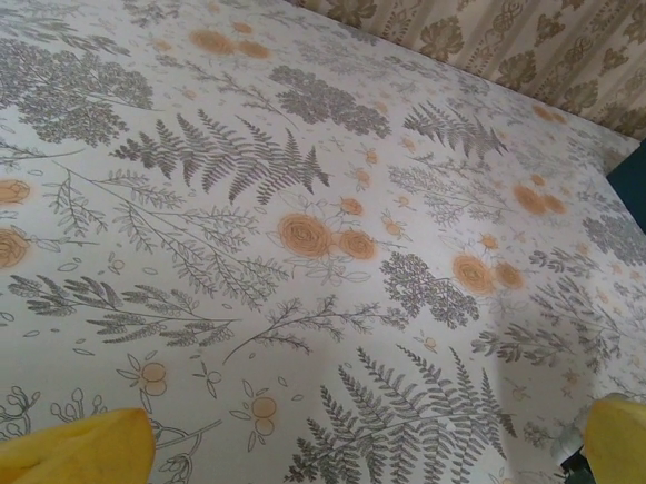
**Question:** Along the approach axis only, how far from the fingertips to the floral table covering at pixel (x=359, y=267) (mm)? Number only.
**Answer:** 216

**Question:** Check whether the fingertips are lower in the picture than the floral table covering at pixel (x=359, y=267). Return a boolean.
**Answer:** true

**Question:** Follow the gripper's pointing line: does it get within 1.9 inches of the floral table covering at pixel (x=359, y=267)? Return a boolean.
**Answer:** false

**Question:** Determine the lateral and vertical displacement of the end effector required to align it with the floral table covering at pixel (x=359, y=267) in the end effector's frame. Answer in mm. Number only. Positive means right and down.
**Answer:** -3, 66

